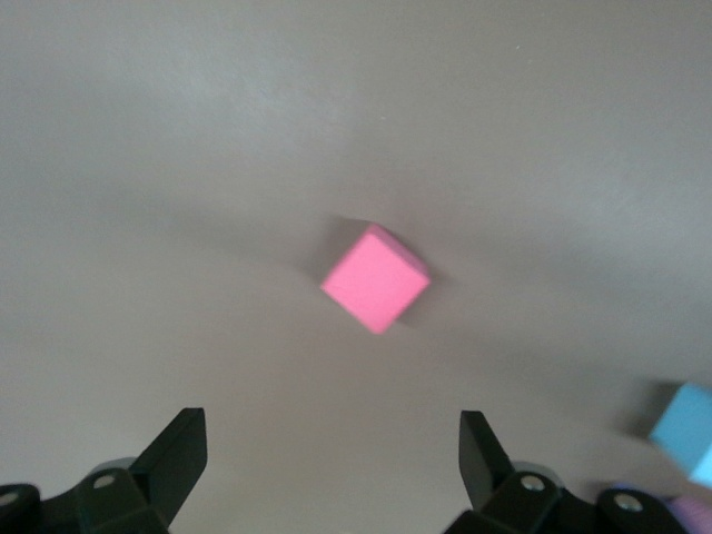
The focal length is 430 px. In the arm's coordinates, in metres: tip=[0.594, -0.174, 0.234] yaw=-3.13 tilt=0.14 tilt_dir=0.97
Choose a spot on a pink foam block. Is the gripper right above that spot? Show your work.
Pink foam block: pixel (379, 277)
Going straight down, the gripper lands at: (365, 303)
Gap right in the picture ≈ 0.012 m
Gap up in the picture ≈ 0.021 m
Picture right, in the arm's axes = (cos(yaw), sin(yaw)) = (cos(-3.13), sin(-3.13)) = (-1.000, -0.012)
Picture up, in the arm's axes = (-sin(yaw), cos(yaw)) = (0.012, -1.000)
Move = gap right × picture right + gap up × picture up = 0.012 × (-1.000, -0.012) + 0.021 × (0.012, -1.000) = (-0.012, -0.021) m
Goal = tip + move = (0.594, -0.174) + (-0.012, -0.021) = (0.582, -0.195) m
Distance to move = √((-0.012)² + (-0.021)²) = 0.024 m
Lined up (within 0.02 m)? 0.024 ≥ 0.02, so no
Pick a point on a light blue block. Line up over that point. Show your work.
Light blue block: pixel (681, 433)
Going straight down, the gripper lands at: (365, 303)
Gap right in the picture ≈ 0.276 m
Gap up in the picture ≈ -0.129 m
Picture right, in the arm's axes = (cos(yaw), sin(yaw)) = (cos(-3.13), sin(-3.13)) = (-1.000, -0.012)
Picture up, in the arm's axes = (-sin(yaw), cos(yaw)) = (0.012, -1.000)
Move = gap right × picture right + gap up × picture up = 0.276 × (-1.000, -0.012) + (-0.129) × (0.012, -1.000) = (-0.278, 0.126) m
Goal = tip + move = (0.594, -0.174) + (-0.278, 0.126) = (0.316, -0.048) m
Distance to move = √((-0.278)² + 0.126²) = 0.305 m
Lined up to begin with (within 0.02 m)? 0.305 ≥ 0.02, so no
